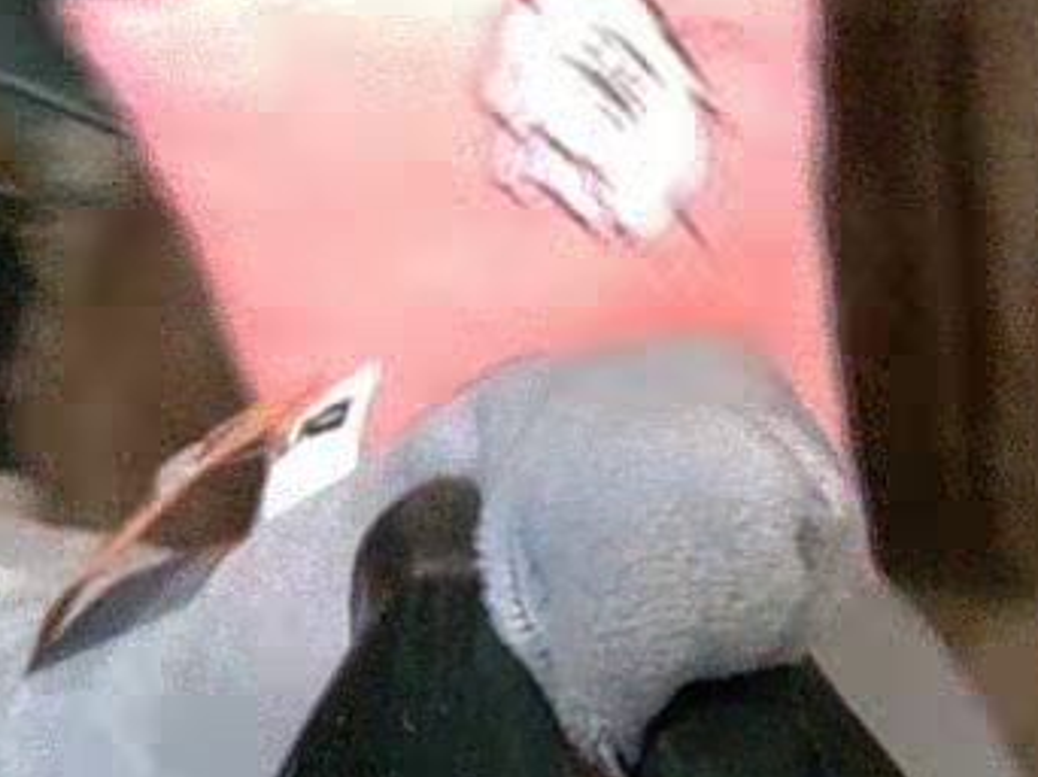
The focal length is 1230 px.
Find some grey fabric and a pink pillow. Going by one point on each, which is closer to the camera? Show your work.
Grey fabric: at (672, 529), depth ≈ 6.7 cm
Pink pillow: at (456, 141), depth ≈ 42.5 cm
Comparison: 6.7 < 42.5
Closer to the camera: grey fabric
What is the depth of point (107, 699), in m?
0.161
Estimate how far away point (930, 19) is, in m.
0.473
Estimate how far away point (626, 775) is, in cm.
6.9
